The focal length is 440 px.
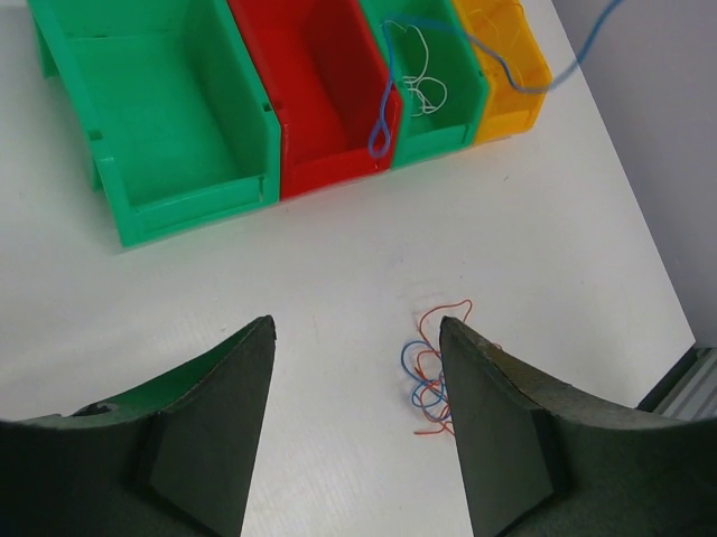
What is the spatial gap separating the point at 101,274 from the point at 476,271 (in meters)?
0.359

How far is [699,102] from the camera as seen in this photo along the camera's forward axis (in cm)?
63.8

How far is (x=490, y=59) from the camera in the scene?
0.541 metres

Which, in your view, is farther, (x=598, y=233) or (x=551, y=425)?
(x=598, y=233)

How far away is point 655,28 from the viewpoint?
2.132ft

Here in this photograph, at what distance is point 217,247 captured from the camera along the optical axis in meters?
0.350

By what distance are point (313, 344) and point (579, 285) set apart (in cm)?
38.8

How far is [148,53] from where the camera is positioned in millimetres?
350

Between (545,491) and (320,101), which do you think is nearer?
(545,491)

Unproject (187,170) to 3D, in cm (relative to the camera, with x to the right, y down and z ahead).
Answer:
(-13.8, -8.3, 34.7)

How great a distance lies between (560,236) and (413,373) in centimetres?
30.2

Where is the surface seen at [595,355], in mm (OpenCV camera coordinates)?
(302, 103, 562)

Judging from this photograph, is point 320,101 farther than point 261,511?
Yes

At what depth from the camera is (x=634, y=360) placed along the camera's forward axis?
0.601 meters

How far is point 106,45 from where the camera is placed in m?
0.335

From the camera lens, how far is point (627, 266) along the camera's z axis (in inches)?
25.32
